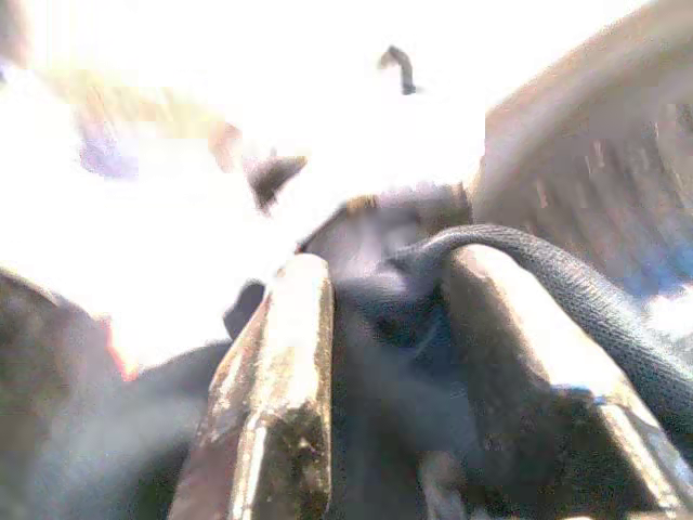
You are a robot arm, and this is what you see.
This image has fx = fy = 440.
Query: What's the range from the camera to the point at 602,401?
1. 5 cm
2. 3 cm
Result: 1. 5 cm
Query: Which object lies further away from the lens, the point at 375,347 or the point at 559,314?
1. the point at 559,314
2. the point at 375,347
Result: 2. the point at 375,347
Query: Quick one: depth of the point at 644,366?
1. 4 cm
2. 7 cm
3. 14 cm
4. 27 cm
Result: 2. 7 cm
